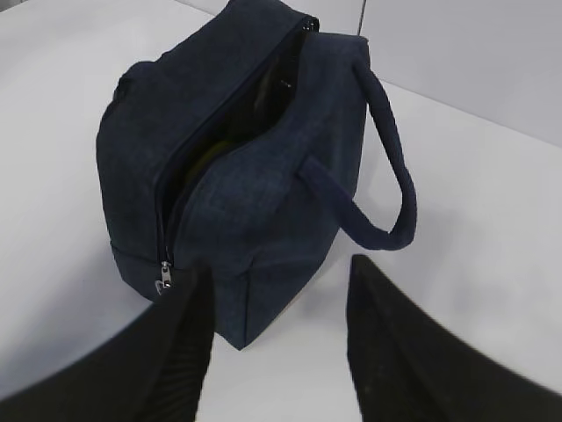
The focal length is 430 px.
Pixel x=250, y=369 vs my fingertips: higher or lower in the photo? lower
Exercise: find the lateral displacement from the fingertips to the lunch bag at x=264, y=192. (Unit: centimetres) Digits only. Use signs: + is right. -0.5
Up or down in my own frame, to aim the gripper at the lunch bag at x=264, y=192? down
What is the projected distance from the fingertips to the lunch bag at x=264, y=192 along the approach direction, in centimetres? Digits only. 10.9
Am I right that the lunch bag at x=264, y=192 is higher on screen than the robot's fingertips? yes
